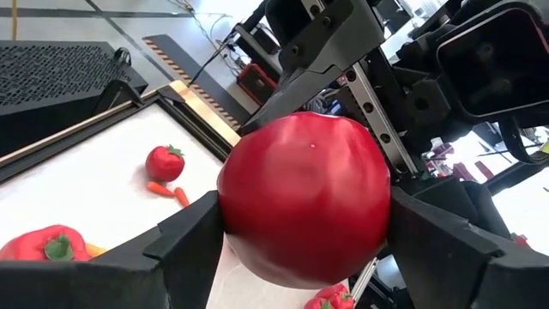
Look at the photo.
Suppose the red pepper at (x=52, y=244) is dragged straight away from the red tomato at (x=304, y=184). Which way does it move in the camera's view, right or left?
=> left
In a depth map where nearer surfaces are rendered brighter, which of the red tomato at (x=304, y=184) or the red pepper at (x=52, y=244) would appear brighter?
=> the red tomato
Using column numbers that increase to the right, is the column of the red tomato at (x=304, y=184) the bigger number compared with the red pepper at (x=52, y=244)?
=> yes
